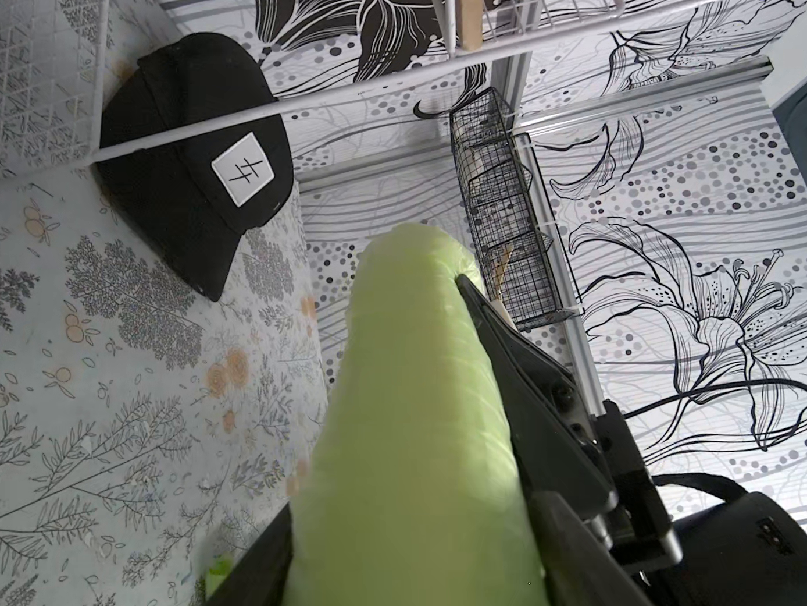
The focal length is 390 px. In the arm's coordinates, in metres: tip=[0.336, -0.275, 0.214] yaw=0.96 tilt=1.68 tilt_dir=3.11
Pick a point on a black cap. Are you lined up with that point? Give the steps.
Black cap: pixel (203, 188)
Where the gripper would land if lowered straight down: left of the image
Offset right in the image ≈ -0.198 m (measured parallel to the ground, though from here the point appears right of the landing spot)
Offset up in the image ≈ 0.232 m
Image right, in the arm's axes = (cos(yaw), sin(yaw)) = (cos(0.96), sin(0.96)) = (0.574, 0.819)
Image up, in the arm's axes = (-sin(yaw), cos(yaw)) = (-0.819, 0.574)
Move = offset right · image right + offset up · image up = -0.198 · (0.574, 0.819) + 0.232 · (-0.819, 0.574) = (-0.304, -0.029) m
Goal = tip + move = (0.336, -0.275) + (-0.304, -0.029) = (0.032, -0.304) m
Distance to move = √((-0.304)² + (-0.029)²) = 0.305 m
Lined up (within 0.02 m)? 0.305 ≥ 0.02, so no
